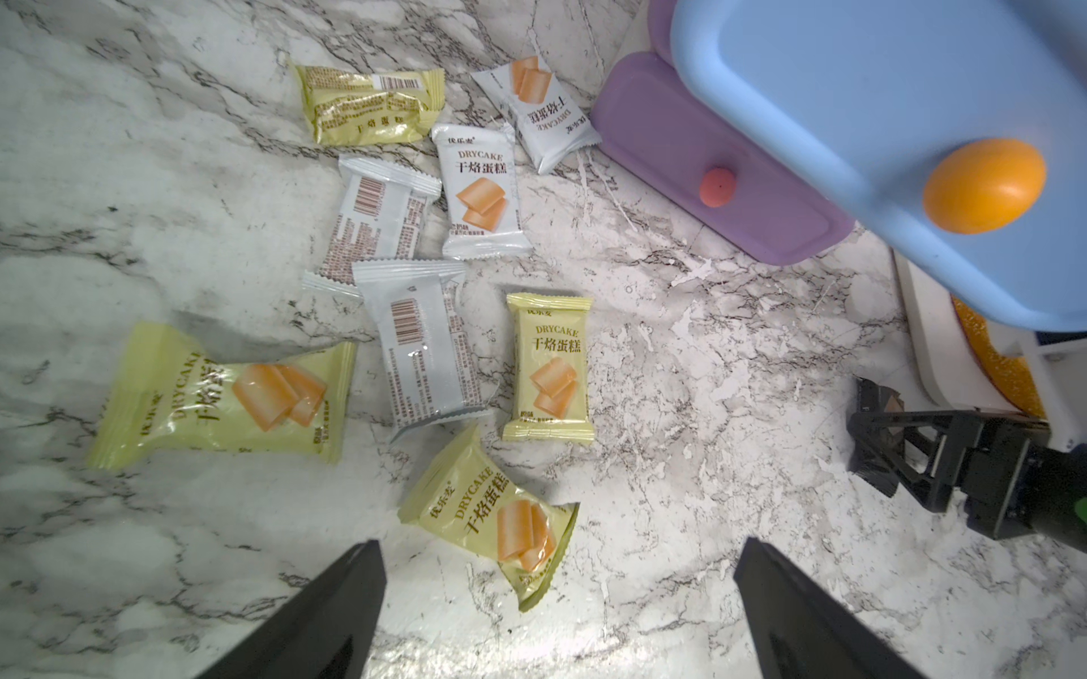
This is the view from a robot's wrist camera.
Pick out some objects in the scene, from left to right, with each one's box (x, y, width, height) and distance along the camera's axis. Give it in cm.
yellow snack packet: [88, 322, 268, 147]; 14.5 cm
yellow snack packet: [295, 66, 150, 80]; 19.9 cm
white snack packet: [303, 155, 139, 141]; 20.4 cm
white snack packet: [353, 260, 133, 180]; 19.0 cm
yellow snack packet: [398, 424, 181, 188]; 18.2 cm
white snack packet: [431, 123, 102, 136]; 23.0 cm
white snack packet: [472, 57, 130, 117]; 25.1 cm
yellow snack packet: [502, 293, 93, 150]; 21.5 cm
purple plastic box: [592, 53, 261, 212]; 25.0 cm
orange egg-shaped object: [923, 139, 123, 95]; 10.2 cm

